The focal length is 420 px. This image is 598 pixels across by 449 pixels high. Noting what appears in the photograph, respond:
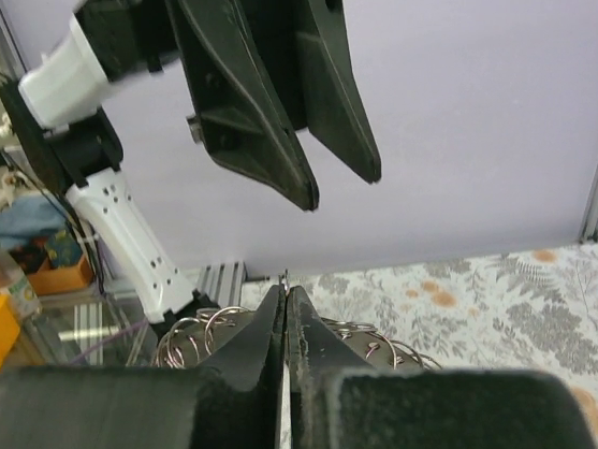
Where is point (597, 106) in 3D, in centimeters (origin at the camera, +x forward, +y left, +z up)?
(75.7, -53.0, 20.9)

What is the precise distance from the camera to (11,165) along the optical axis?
0.726 m

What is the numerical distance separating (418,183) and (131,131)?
1.771 feet

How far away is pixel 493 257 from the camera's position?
0.815m

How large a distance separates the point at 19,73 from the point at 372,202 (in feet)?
2.120

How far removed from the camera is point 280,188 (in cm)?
17.9

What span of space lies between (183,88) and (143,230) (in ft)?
1.013

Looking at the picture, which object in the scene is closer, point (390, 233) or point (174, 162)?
point (174, 162)

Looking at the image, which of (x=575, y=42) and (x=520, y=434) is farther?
(x=575, y=42)

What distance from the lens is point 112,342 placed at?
0.734 meters

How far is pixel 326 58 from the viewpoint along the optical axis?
0.586 ft

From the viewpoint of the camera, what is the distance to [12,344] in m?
0.720

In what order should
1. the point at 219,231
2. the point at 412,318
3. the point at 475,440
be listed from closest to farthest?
1. the point at 475,440
2. the point at 412,318
3. the point at 219,231

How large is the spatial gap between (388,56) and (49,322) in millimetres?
799

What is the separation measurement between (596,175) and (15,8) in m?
1.052

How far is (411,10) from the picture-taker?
67.5cm

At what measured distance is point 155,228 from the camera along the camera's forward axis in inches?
33.25

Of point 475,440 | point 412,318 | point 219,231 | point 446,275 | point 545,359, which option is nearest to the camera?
point 475,440

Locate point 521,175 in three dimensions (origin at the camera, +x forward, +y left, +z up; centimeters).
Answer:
(81.7, -42.8, 9.4)

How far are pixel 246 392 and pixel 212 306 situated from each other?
0.538 m

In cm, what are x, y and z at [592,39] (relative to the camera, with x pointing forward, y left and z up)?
(70.4, -48.0, 30.3)

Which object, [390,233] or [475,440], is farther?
[390,233]

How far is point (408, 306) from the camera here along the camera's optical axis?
0.716 metres
